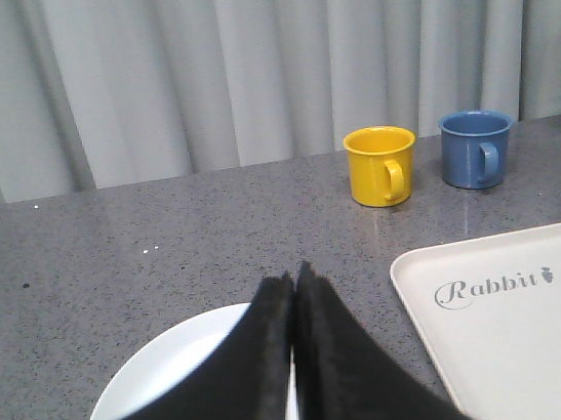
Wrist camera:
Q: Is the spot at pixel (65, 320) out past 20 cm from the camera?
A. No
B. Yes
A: B
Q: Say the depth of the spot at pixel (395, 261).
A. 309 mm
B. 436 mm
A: B
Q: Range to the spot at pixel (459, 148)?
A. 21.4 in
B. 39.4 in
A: A
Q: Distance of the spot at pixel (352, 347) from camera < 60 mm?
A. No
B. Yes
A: A
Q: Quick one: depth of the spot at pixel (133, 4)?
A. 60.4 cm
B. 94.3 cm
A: A
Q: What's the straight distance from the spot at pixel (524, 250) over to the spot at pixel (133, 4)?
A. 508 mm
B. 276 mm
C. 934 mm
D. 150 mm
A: A
